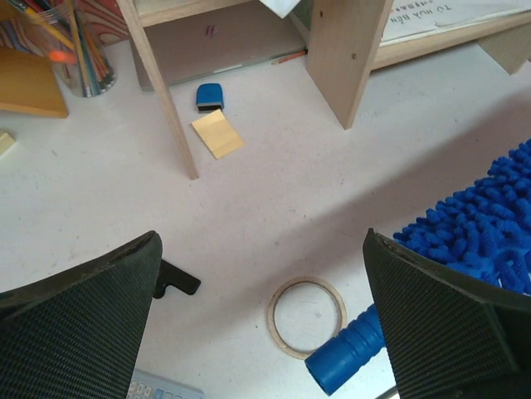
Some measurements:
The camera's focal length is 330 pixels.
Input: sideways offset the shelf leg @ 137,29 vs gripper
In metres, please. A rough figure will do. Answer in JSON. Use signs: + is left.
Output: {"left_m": 0.10}
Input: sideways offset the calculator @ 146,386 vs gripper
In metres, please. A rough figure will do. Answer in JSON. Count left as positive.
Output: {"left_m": 0.12}
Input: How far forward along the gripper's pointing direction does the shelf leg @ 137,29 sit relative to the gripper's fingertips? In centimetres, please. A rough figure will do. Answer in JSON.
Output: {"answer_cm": 19}
